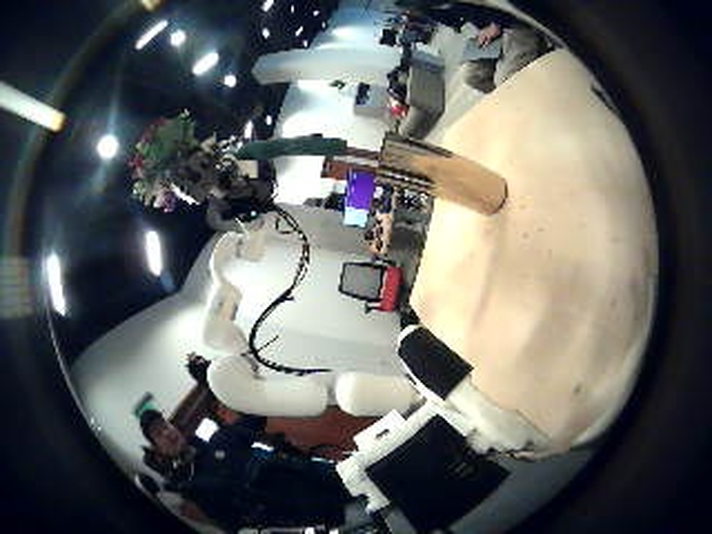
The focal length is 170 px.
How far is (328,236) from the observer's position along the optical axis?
8.285ft

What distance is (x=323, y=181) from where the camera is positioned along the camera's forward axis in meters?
3.624

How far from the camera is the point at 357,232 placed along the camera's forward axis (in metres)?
2.477

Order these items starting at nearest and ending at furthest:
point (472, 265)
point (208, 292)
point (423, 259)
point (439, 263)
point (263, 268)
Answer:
point (472, 265) < point (439, 263) < point (423, 259) < point (208, 292) < point (263, 268)

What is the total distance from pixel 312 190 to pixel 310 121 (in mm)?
1723

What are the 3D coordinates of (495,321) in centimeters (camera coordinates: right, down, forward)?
(28.4, 11.5, 25.7)

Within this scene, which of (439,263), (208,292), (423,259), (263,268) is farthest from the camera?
(263,268)

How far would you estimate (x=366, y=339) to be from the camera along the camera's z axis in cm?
214.6

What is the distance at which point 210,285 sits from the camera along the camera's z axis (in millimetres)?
1959

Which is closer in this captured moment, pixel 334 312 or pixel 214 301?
pixel 214 301

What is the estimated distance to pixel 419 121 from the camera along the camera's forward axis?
2019mm

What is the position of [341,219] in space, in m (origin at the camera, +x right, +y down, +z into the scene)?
(-0.148, -0.645, 2.414)

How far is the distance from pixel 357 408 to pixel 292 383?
156 millimetres

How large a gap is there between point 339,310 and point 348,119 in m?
4.072

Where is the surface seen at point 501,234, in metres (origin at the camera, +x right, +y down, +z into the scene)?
(0.317, -0.060, 0.277)

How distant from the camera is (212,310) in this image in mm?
359

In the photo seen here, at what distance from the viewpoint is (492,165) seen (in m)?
0.298

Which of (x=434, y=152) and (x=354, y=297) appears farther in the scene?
(x=354, y=297)

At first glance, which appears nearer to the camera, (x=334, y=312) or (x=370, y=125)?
(x=334, y=312)

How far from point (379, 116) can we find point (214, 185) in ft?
14.427

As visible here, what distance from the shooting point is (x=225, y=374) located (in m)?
0.271

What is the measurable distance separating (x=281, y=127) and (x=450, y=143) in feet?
14.367

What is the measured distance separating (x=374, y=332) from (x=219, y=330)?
7.064 feet
